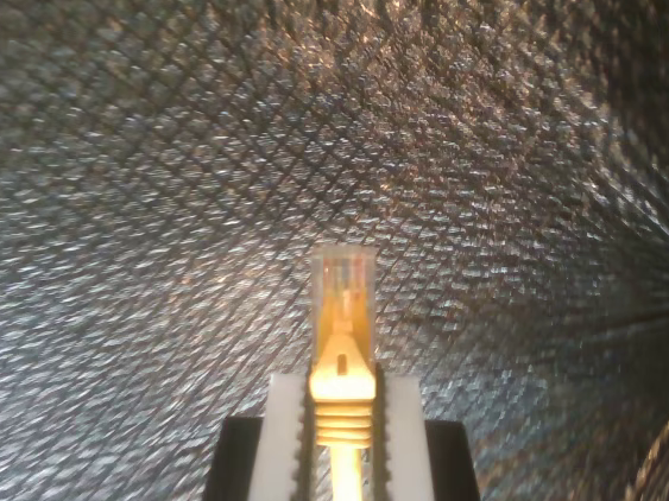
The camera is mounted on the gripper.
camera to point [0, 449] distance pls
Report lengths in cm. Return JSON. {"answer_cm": 31.5}
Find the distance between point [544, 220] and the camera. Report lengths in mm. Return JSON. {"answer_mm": 321}
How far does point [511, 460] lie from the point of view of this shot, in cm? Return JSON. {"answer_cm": 34.6}
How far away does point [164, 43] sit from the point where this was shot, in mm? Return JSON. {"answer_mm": 278}
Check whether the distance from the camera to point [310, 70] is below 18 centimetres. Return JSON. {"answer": false}
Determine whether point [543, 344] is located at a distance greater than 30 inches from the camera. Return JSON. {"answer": false}
